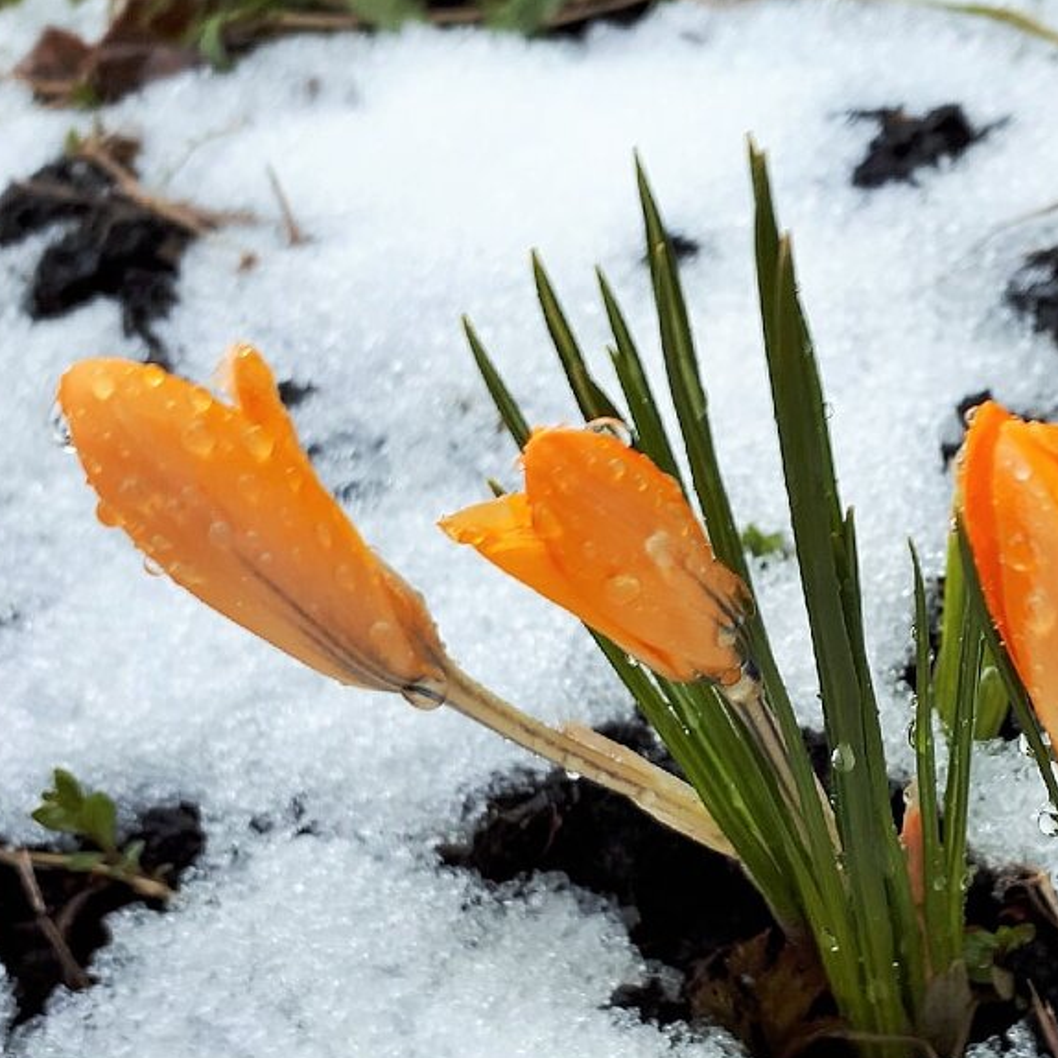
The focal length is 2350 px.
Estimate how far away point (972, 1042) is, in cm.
28.7
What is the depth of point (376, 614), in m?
0.227
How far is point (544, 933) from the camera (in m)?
0.302
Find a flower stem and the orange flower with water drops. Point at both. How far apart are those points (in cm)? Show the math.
Flower stem: at (587, 756), depth ~ 25.1 cm
Orange flower with water drops: at (247, 518), depth ~ 21.6 cm
Gap across the image ~ 3.6 cm
Depth gap = 25.1 - 21.6 = 3.5 cm
Total distance = sqrt(gap across the image**2 + depth gap**2) = sqrt(3.6**2 + 3.5**2) = 5.0 cm
